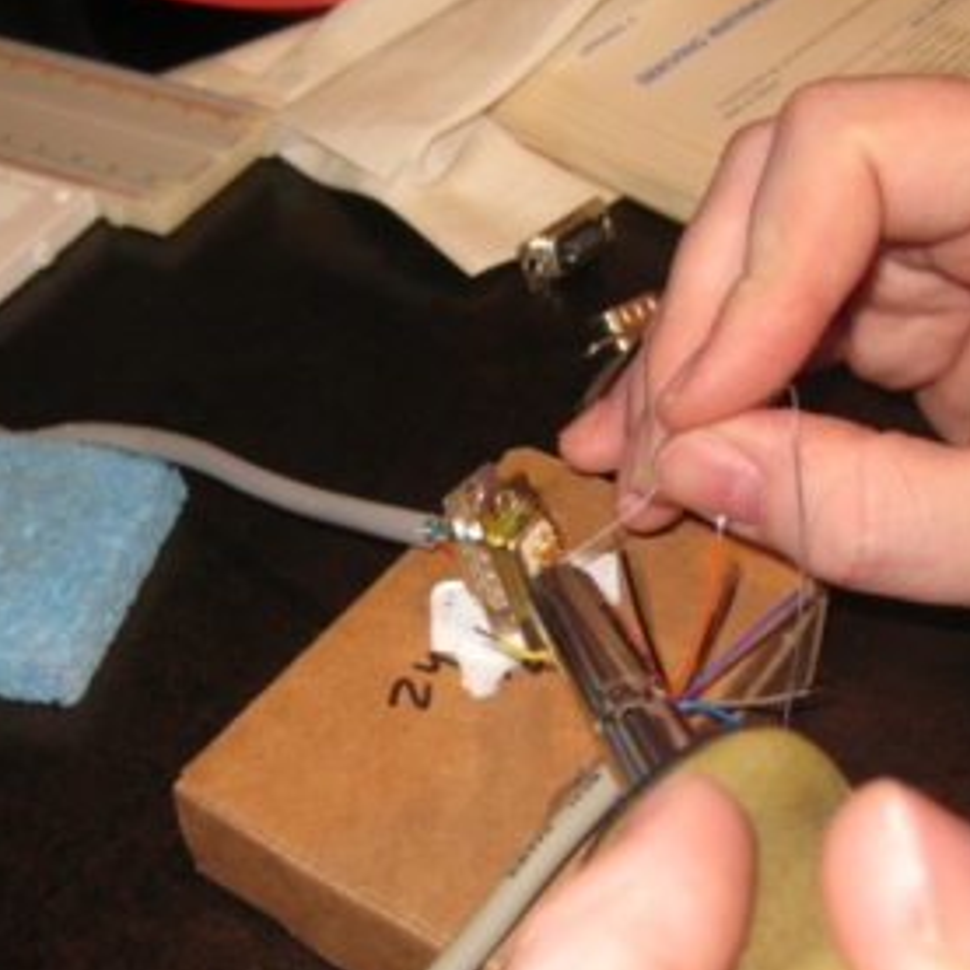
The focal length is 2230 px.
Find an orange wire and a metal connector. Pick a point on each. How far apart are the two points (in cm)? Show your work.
Orange wire: at (705, 614), depth ≈ 34.7 cm
Metal connector: at (502, 551), depth ≈ 34.8 cm
Gap in the image plane ≈ 3.3 cm
Depth gap = 34.8 − 34.7 = 0.1 cm
Straight-line distance = √(gap in the image plane² + depth gap²) = √(3.3² + 0.1²) = 3.3 cm
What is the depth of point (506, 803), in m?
0.334
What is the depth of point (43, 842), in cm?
34.9
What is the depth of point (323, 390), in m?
0.415
